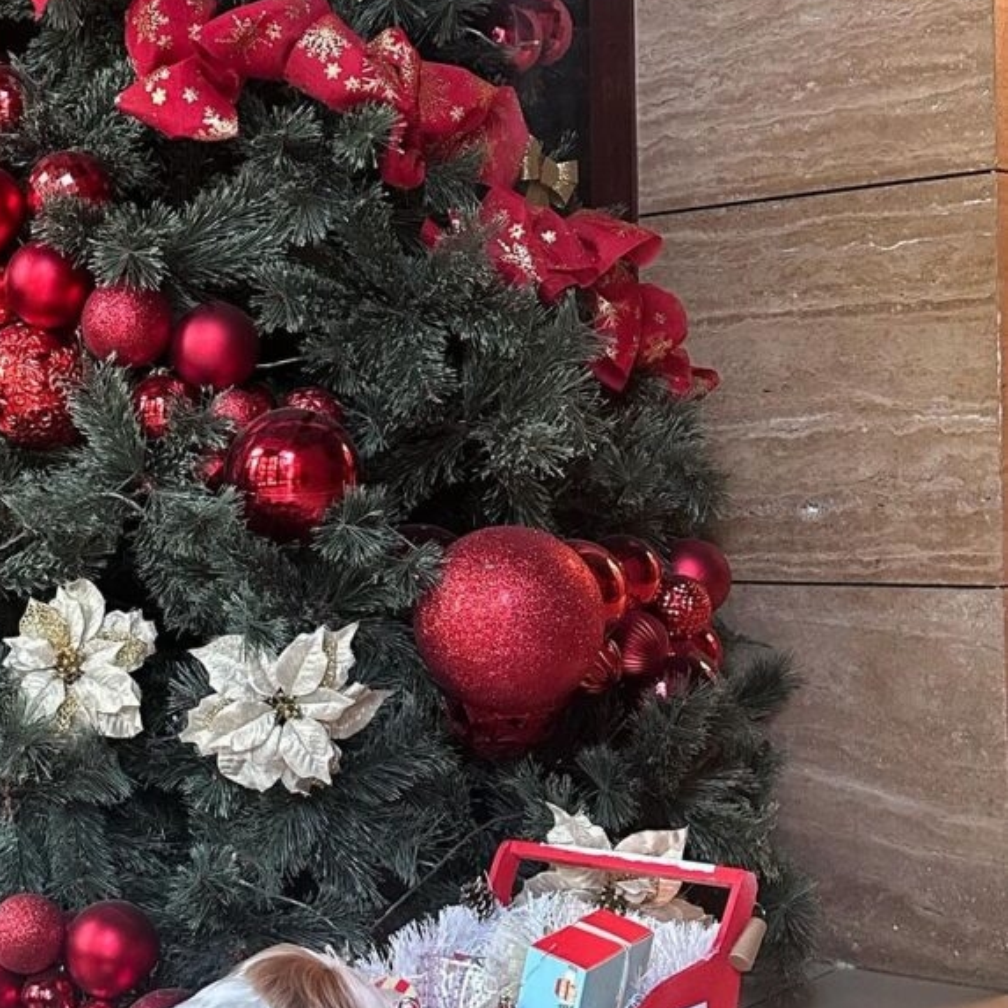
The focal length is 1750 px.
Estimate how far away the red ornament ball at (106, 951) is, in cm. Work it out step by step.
Edges: (111, 901), (111, 1001)
Real size ≈ 9.3 cm
Apparent size = 1001 - 901 = 100 px
Depth = focal length × real size / apparent size = 1750 × 9.3 / 100 = 162.8 cm
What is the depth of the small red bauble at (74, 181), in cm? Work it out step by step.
Edges: (26, 184), (111, 184)
Real size ≈ 8.8 cm
Apparent size = 111 - 26 = 85 px
Depth = focal length × real size / apparent size = 1750 × 8.8 / 85 = 181.2 cm
